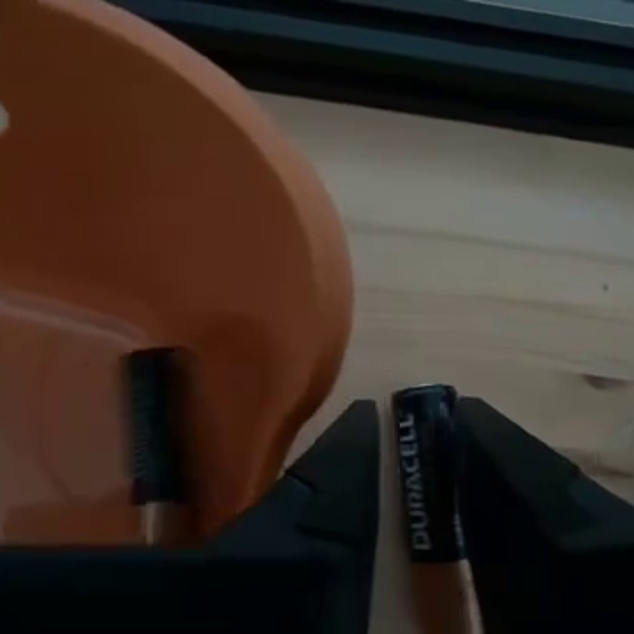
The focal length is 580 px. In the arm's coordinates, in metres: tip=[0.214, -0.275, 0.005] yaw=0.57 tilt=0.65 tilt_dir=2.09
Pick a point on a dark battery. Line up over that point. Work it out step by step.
Dark battery: pixel (423, 476)
Where the gripper would land: (397, 420)
Offset right in the image ~ 0.006 m
Offset up in the image ~ -0.011 m
Image right, in the arm's axes = (cos(yaw), sin(yaw)) = (cos(0.57), sin(0.57)) = (0.842, 0.540)
Image up, in the arm's axes = (-sin(yaw), cos(yaw)) = (-0.540, 0.842)
Move = offset right * image right + offset up * image up = 0.006 * (0.842, 0.540) + (-0.011) * (-0.540, 0.842) = (0.011, -0.006) m
Goal = tip + move = (0.214, -0.275) + (0.011, -0.006) = (0.225, -0.281) m
Length of the move = sqrt(0.011**2 + (-0.006)**2) = 0.013 m
Lined up before moving (within 0.02 m)? 0.013 < 0.02, so yes
